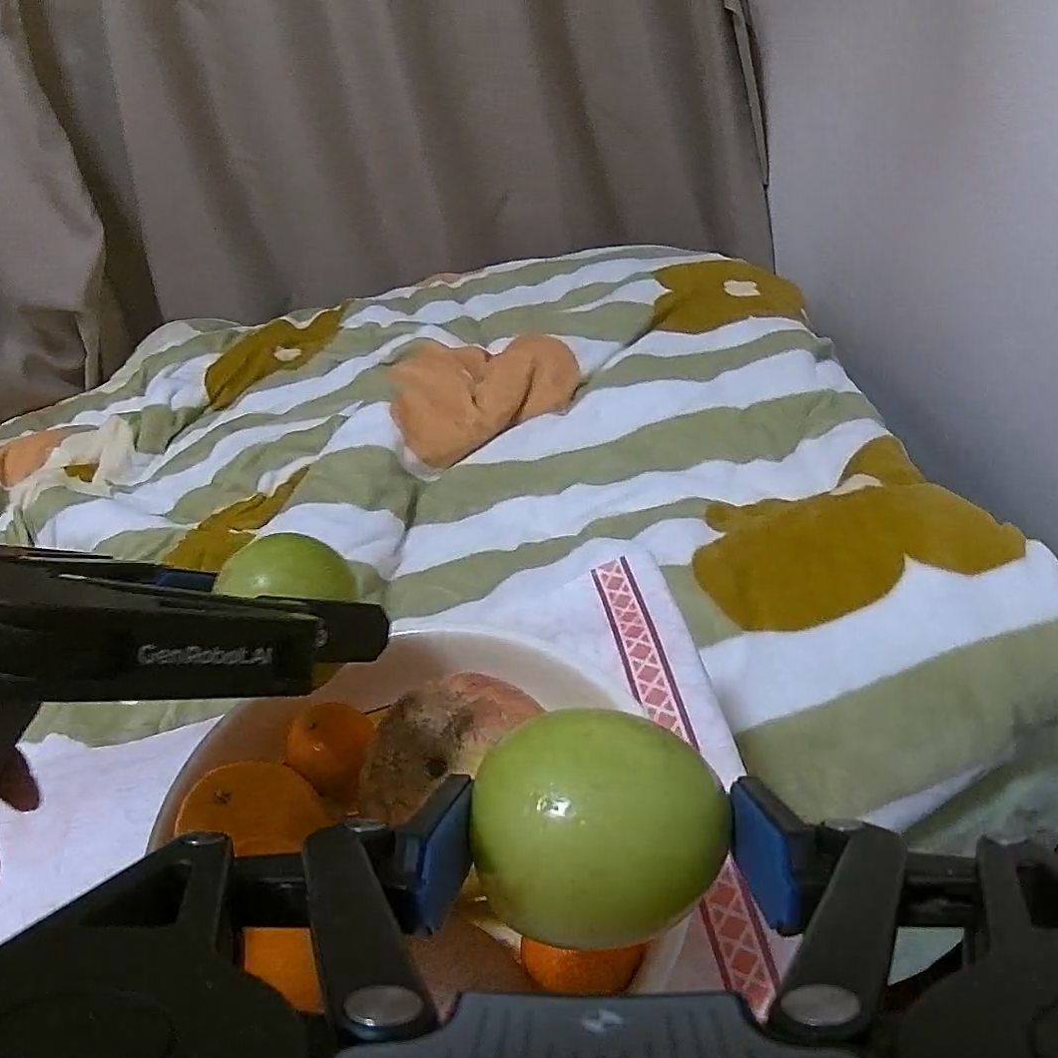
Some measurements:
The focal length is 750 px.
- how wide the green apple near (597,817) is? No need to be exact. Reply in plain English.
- The width of the green apple near (597,817) is 46 mm.
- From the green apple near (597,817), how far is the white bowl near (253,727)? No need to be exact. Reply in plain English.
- The actual distance between the green apple near (597,817) and the white bowl near (253,727) is close to 211 mm.
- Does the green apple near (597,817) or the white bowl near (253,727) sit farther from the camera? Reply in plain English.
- Of the green apple near (597,817) and the white bowl near (253,727), the more remote from the camera is the white bowl.
